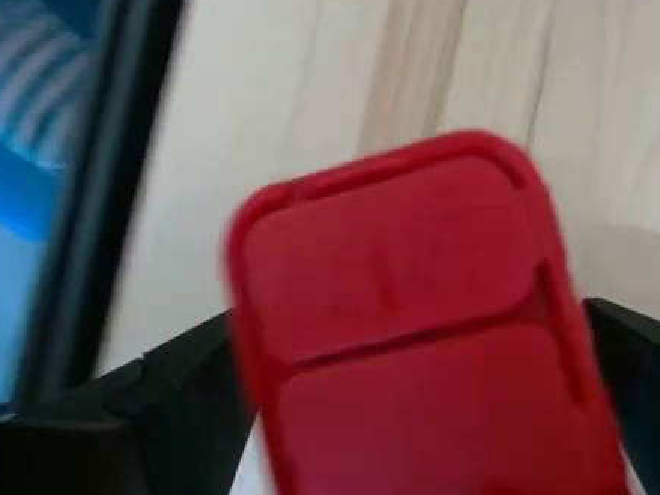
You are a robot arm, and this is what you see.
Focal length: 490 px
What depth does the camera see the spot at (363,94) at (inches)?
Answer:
The camera is 6.0 inches from the spot at (363,94).
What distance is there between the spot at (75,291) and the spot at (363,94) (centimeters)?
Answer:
Somewhere around 11.5 centimeters.
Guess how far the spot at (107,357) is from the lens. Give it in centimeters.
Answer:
About 17.2 centimeters.
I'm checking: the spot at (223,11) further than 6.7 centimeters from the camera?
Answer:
yes
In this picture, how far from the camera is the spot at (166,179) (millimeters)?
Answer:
It's about 169 millimeters away.
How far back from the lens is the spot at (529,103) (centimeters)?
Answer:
About 13.7 centimeters.
